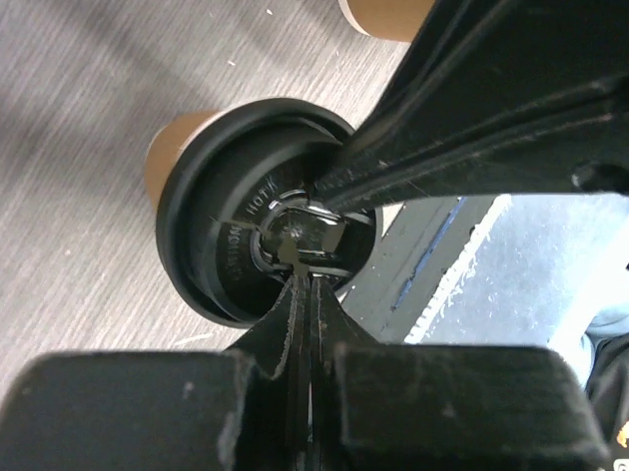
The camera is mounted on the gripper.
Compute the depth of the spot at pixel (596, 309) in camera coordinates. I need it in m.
0.686 m
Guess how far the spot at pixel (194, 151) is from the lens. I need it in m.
0.118 m
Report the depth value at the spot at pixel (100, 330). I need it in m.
0.219 m
